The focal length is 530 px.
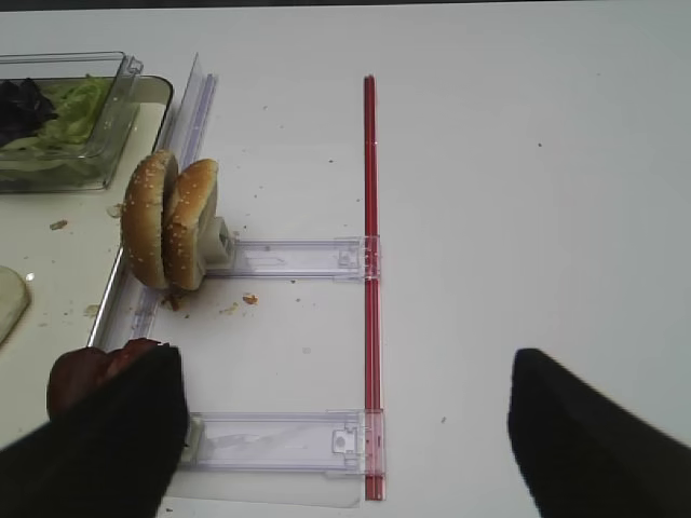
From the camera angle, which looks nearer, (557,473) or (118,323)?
(557,473)

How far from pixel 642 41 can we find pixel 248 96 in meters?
0.423

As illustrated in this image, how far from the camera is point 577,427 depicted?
8.9 centimetres

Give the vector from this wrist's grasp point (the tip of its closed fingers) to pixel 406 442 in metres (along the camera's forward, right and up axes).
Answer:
(0.207, 0.036, -0.090)

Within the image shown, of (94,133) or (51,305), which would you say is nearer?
(51,305)

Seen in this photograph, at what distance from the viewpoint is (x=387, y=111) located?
1.679 feet

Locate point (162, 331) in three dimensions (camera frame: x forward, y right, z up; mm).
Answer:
(375, -132, -63)

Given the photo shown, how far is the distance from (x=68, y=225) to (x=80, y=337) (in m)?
0.110

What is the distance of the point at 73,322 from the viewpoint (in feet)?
1.247

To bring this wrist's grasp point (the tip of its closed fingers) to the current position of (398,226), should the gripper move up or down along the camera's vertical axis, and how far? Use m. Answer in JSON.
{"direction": "up", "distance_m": 0.047}

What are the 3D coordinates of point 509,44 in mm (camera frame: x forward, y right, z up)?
(572, 173, 213)

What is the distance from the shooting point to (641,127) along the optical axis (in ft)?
1.603

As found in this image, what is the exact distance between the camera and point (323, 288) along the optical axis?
0.393m

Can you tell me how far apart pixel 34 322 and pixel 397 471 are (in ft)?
0.900

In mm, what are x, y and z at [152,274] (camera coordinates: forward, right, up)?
(338, -125, -20)

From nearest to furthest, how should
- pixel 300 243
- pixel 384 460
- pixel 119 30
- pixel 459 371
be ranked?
pixel 384 460, pixel 459 371, pixel 300 243, pixel 119 30

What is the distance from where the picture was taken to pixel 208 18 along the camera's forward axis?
61.5cm

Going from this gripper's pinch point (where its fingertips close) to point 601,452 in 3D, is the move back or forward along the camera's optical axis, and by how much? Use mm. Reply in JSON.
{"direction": "back", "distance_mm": 39}

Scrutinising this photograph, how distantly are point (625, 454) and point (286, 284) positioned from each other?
332mm

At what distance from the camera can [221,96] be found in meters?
0.531

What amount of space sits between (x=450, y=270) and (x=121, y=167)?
30.3cm

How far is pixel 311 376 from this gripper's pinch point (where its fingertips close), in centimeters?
24.1

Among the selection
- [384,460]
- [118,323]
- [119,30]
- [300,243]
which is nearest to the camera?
[384,460]

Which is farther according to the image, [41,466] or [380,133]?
[380,133]

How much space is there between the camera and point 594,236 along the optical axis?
416 millimetres

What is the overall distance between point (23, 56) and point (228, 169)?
264 millimetres

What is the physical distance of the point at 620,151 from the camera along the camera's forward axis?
47.1 centimetres
